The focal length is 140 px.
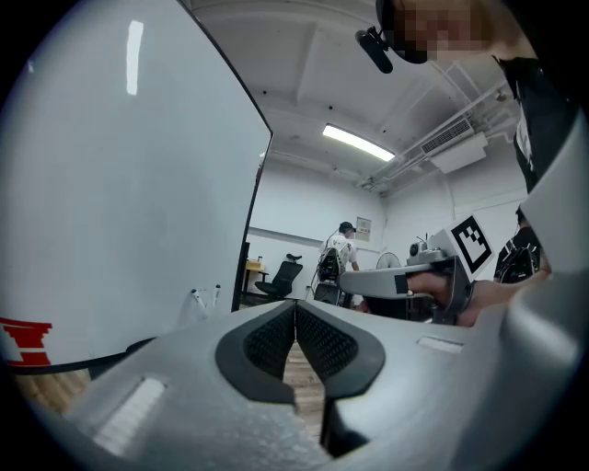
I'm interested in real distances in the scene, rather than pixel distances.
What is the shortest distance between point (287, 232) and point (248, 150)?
8.341ft

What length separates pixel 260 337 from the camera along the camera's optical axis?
6.2 centimetres

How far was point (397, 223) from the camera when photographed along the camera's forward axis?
10.047ft

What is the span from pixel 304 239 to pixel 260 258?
102.7 centimetres

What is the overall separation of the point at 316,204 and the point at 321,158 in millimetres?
1066

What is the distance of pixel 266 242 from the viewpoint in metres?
2.951

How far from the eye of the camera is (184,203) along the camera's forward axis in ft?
0.986

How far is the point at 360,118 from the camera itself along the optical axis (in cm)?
187.8

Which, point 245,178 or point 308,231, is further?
point 308,231

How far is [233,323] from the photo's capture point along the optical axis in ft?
0.208

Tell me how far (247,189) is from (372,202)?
3.797m

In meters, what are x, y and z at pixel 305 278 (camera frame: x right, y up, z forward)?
(0.245, -1.005, 3.033)

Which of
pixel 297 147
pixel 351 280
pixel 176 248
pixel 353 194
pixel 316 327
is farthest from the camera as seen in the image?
pixel 353 194

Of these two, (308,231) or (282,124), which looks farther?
(308,231)

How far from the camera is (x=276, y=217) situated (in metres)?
3.003

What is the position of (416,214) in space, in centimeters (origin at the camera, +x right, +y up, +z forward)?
(276.0, 42.9, 252.9)

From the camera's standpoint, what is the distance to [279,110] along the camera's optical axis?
6.219 ft

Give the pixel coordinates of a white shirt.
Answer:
(342,251)
